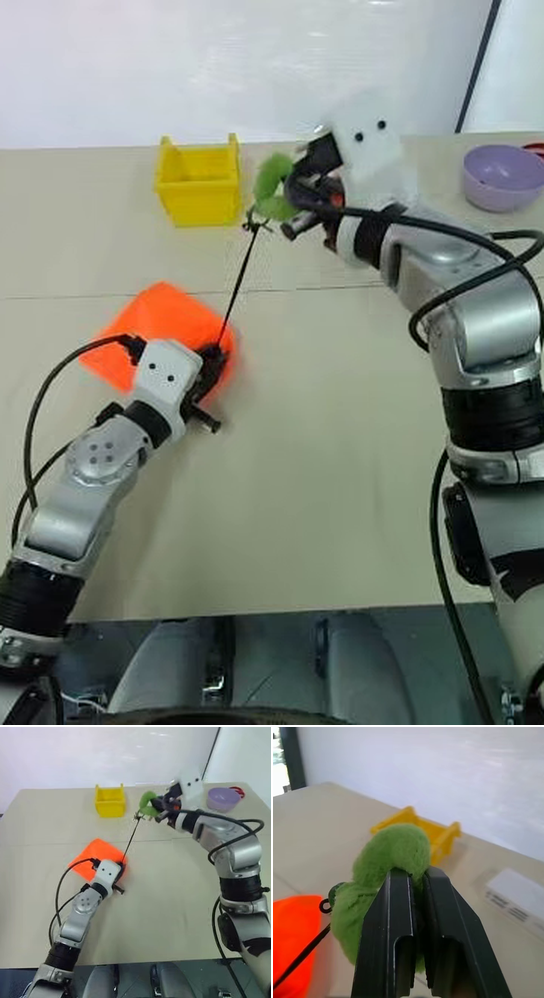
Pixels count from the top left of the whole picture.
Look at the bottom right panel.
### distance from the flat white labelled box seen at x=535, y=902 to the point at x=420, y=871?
13.5in

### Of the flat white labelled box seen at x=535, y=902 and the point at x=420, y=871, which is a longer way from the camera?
the flat white labelled box seen at x=535, y=902

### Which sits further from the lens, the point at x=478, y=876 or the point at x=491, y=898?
the point at x=478, y=876

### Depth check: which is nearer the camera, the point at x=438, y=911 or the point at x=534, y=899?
the point at x=438, y=911

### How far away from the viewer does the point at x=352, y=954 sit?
3.3in

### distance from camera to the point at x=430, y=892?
3.0in

